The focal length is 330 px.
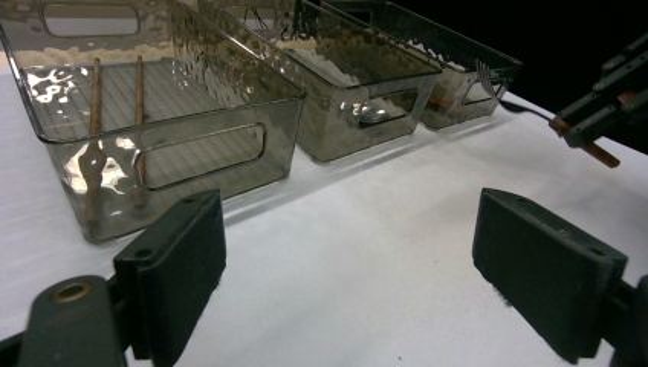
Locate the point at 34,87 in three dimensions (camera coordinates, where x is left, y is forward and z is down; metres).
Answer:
(0.268, 0.305, -0.089)

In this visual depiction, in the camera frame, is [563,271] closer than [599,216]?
Yes

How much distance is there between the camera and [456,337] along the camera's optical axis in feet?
0.657

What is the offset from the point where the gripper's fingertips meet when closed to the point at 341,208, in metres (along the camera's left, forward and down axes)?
(-0.005, 0.153, 0.013)

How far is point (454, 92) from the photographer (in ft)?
1.226

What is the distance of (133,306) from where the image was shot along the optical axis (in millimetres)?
62

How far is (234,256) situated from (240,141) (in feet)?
0.390

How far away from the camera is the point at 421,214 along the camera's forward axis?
0.281 m

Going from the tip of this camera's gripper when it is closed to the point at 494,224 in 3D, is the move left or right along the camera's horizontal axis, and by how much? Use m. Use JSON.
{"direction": "right", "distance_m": 0.036}

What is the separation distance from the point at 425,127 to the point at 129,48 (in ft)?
1.176

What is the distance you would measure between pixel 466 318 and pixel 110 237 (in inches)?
8.94

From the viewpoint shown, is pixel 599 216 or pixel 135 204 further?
pixel 599 216

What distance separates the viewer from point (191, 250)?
75mm

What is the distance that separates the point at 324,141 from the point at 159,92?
7.36 inches

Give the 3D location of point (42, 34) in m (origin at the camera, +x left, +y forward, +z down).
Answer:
(0.276, 0.323, -0.146)

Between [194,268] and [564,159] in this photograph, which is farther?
[564,159]

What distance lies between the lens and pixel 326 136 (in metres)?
0.284

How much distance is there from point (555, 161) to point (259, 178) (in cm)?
37.3

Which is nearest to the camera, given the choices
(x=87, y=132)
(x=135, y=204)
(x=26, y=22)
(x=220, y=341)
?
(x=220, y=341)

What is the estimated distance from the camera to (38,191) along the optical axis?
218 mm

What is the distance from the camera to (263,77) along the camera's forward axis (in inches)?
10.50

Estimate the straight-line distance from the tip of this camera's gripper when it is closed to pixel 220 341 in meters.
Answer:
0.113

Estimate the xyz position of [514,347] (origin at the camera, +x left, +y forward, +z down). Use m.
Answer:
(-0.117, 0.202, 0.101)

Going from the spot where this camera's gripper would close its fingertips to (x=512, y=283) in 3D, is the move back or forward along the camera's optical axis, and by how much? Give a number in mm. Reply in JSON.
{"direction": "back", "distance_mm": 30}

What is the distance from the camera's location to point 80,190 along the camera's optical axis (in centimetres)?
17.1

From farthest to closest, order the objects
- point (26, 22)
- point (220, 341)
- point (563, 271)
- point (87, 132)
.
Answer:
point (26, 22), point (87, 132), point (220, 341), point (563, 271)

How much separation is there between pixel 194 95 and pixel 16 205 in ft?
0.618
